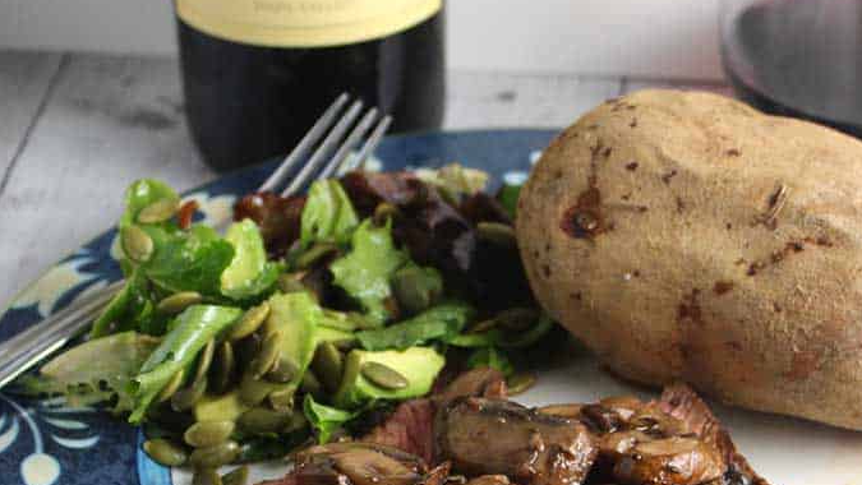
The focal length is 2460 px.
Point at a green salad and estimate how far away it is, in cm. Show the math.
Position in the image: (299, 313)
Edges: (27, 382), (517, 259)
Size in the image = sqrt((517 - 27)**2 + (382 - 259)**2) = 505 px
Actual size ~ 12.0 cm
Distance = focal length * actual size / size in the image = 2460 * 12.0 / 505 = 58.5 cm
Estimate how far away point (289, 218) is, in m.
0.617
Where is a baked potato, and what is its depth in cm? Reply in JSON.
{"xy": [761, 266], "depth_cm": 55.4}
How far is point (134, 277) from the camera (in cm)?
57.9
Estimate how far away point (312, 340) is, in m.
0.572
